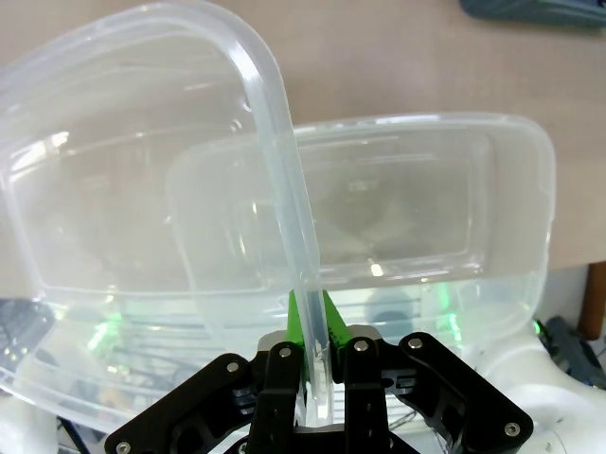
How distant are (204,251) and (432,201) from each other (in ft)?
0.841

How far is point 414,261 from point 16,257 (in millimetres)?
635

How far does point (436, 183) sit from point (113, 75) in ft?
1.243

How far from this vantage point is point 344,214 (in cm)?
36.1

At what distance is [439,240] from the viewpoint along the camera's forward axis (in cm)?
35.8

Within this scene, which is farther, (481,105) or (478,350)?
(478,350)

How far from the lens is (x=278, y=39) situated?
0.987ft

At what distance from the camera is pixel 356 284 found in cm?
39.0

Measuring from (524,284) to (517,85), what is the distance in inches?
9.38

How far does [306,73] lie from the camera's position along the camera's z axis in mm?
311

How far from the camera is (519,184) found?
1.060ft

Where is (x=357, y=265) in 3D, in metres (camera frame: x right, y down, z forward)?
(0.061, 0.035, 0.381)

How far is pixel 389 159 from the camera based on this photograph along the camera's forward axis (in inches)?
13.11

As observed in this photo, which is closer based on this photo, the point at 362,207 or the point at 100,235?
the point at 362,207

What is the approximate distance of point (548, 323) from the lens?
4.198 ft

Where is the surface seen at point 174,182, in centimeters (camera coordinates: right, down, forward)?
(-14.2, -5.8, 35.9)

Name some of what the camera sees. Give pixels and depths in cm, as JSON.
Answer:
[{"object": "tub", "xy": [530, 189], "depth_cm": 32.3}]
